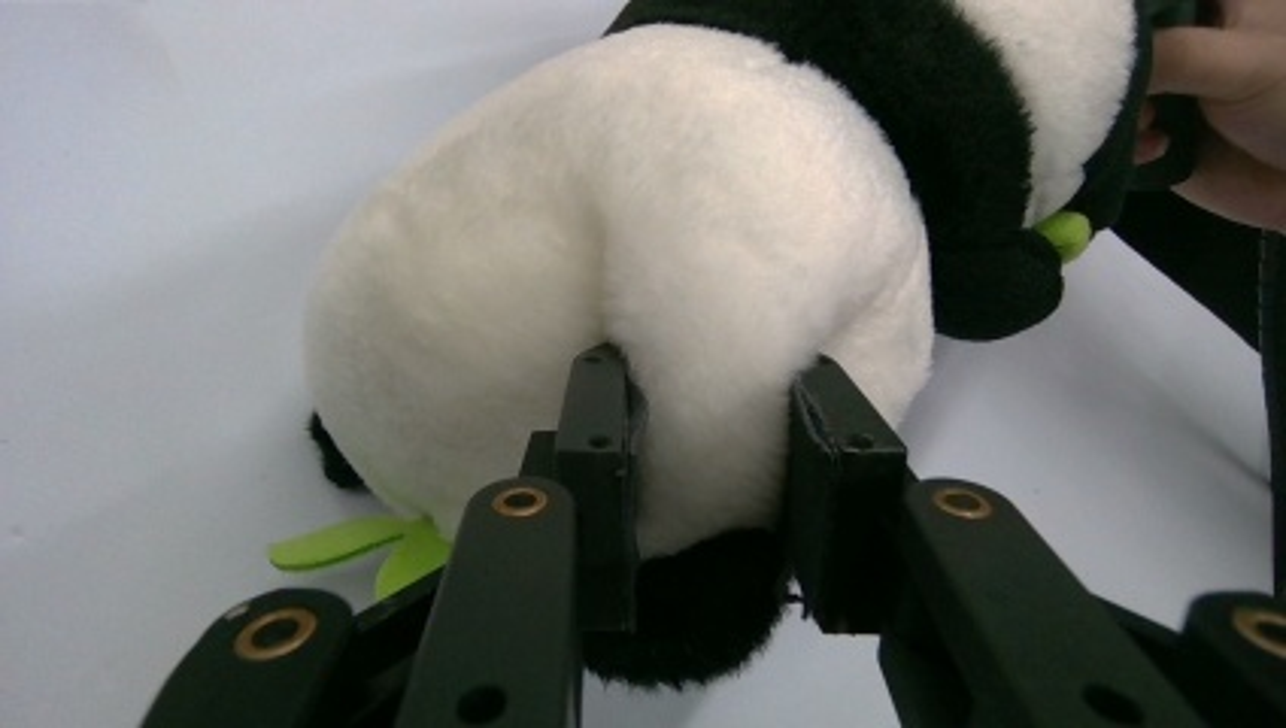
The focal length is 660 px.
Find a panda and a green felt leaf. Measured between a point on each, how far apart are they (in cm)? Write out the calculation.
Panda: pixel (744, 195), depth ≈ 9.1 cm
Green felt leaf: pixel (417, 556), depth ≈ 13.4 cm
Offset across the image ≈ 8.7 cm
Depth offset = 13.4 - 9.1 = 4.3 cm
Total distance = √(offset across the image² + depth offset²) = √(8.7² + 4.3²) = 9.7 cm
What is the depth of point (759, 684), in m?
0.18
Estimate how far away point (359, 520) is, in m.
0.15
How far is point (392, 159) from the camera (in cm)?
22.8
